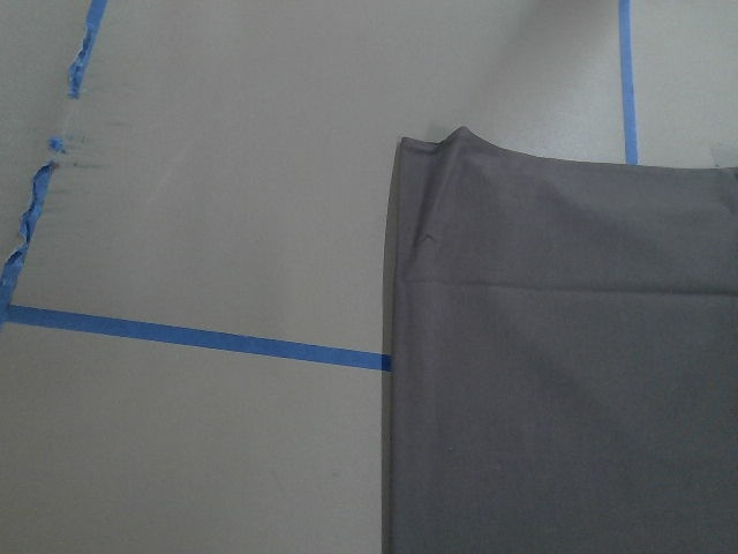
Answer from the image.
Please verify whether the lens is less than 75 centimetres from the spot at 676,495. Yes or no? Yes
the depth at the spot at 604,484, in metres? I'd say 0.326 metres.
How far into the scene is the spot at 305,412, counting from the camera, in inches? Roughly 12.3 inches from the viewpoint.
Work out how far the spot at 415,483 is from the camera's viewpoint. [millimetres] Depth: 309 millimetres.
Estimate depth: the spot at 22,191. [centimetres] It's about 32.5 centimetres away.
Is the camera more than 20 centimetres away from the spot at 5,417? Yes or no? Yes
